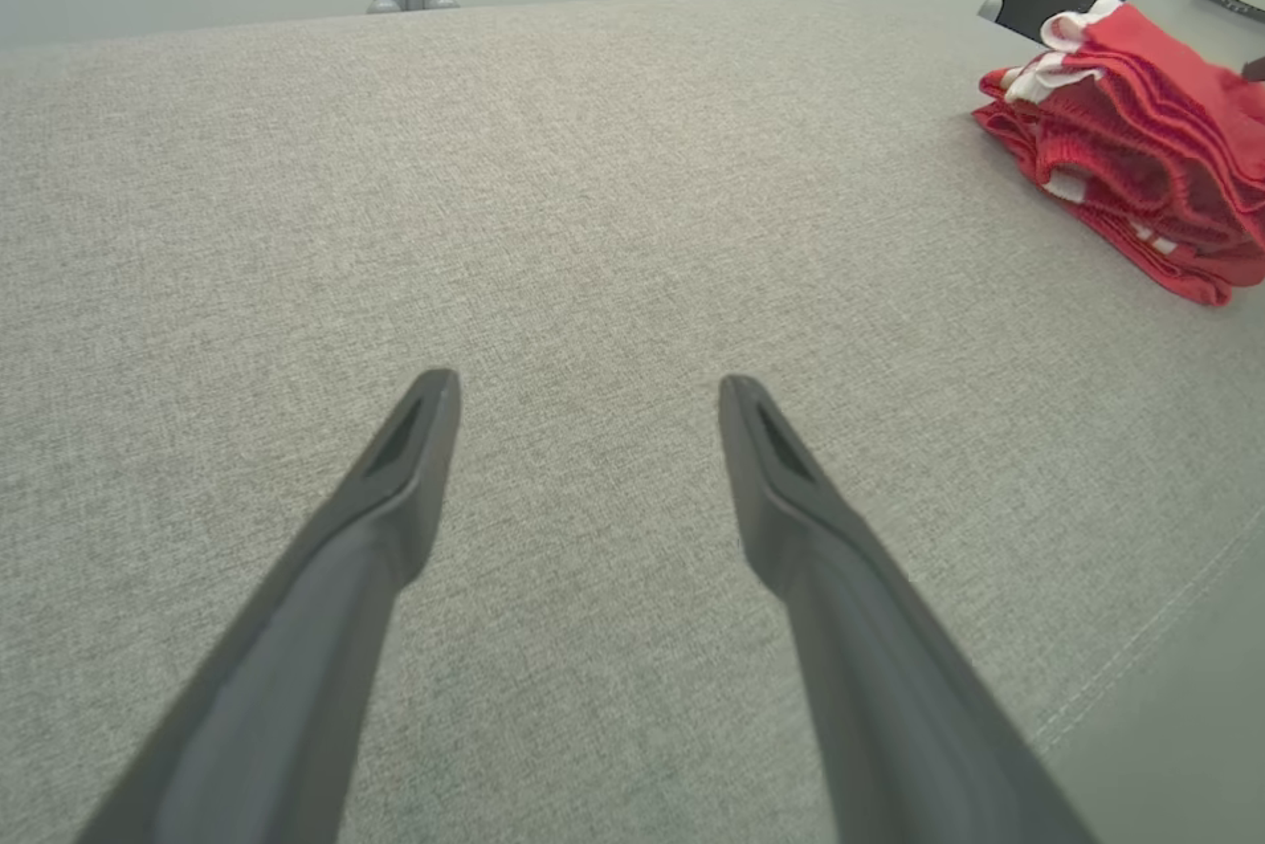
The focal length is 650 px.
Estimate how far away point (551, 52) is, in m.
0.369
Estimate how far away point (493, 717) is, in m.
0.151
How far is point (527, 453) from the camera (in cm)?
19.1
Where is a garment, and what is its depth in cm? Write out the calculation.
Location: (1208, 172)
Edge pixels: (1112, 243), (1203, 60)
Size in pixels = √((1203 − 1112)² + (243 − 60)²) = 204 px
Physical size ≈ 9.1 cm
Distance from the camera = focal length × physical size / size in pixels = 650 × 9.1 / 204 = 29.0 cm
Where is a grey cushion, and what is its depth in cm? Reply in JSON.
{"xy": [113, 259], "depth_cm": 21.6}
